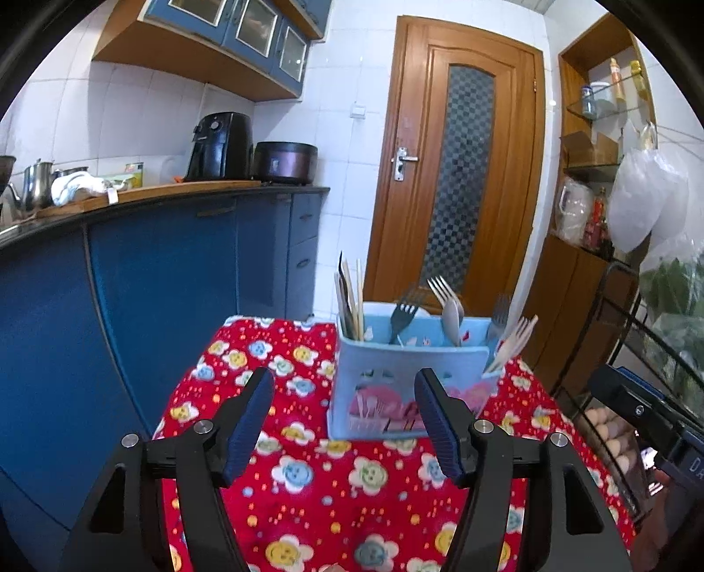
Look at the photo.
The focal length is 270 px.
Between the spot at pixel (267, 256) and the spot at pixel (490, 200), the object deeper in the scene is the spot at pixel (490, 200).
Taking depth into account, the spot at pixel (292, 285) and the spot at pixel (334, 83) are 114 cm apart.
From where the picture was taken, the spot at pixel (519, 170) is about 109 cm away.
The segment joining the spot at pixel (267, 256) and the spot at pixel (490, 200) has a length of 112 cm.
